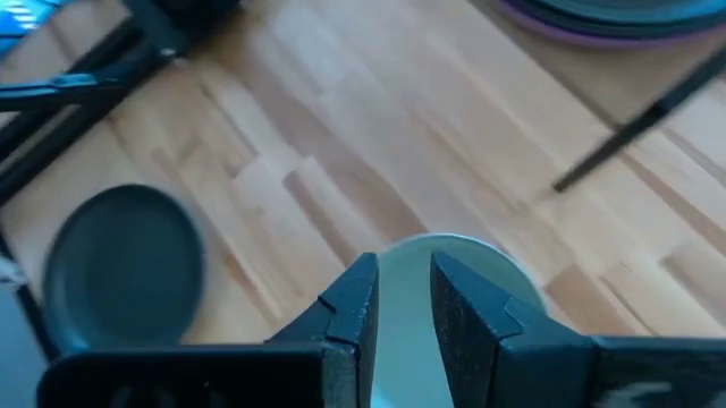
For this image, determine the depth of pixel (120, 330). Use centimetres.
Its depth is about 39.8 cm.
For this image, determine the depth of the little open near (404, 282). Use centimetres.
Its depth is about 35.6 cm.
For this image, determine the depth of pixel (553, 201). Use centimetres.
Its depth is about 34.6 cm.
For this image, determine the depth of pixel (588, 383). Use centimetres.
Its depth is about 4.1 cm.
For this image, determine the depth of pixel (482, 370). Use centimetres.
Its depth is about 6.8 cm.
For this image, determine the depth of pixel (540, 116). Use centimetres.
Its depth is about 36.1 cm.
